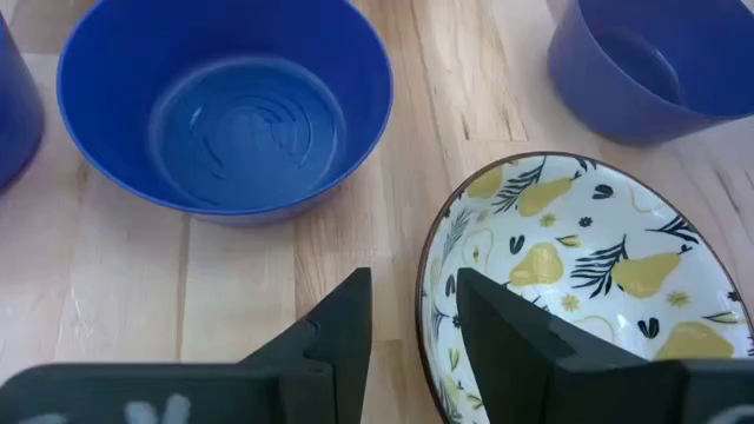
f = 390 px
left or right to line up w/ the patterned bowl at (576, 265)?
right
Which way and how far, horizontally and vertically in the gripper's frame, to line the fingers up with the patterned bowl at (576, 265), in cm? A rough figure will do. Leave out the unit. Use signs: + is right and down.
[8, 3]
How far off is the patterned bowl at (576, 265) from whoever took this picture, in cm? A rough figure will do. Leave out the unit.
18
